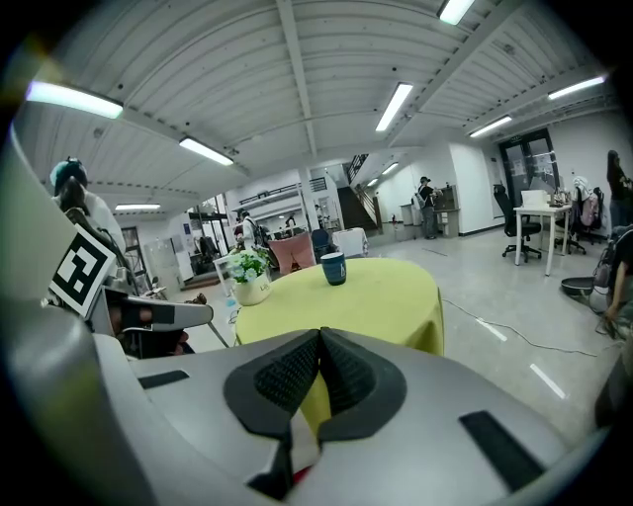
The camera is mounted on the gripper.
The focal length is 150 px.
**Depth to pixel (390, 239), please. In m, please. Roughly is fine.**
4.60 m

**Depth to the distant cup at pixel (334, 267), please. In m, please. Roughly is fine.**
0.47 m

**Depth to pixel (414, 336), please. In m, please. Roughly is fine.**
0.23 m

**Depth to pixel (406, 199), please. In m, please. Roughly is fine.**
4.85 m

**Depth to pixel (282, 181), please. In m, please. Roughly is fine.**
5.33 m

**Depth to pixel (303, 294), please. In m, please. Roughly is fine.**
0.49 m

